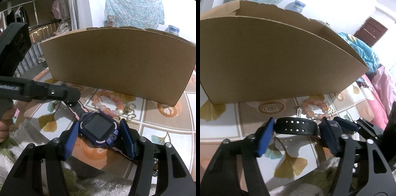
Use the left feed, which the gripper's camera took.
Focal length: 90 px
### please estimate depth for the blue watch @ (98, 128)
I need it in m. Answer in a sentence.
Looking through the camera, the blue watch @ (98, 128) is about 0.111 m away.

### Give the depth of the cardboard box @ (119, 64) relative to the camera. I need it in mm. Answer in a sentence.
In this image, the depth of the cardboard box @ (119, 64) is roughly 128 mm.

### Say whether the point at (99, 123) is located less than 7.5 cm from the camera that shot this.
no

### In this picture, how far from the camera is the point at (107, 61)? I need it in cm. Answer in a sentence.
The depth of the point at (107, 61) is 13.2 cm.

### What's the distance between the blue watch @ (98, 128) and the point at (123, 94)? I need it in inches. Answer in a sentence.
Measured point to point, the blue watch @ (98, 128) and the point at (123, 94) are 3.3 in apart.

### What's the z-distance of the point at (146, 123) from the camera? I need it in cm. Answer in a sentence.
The estimated depth of the point at (146, 123) from the camera is 12.0 cm.

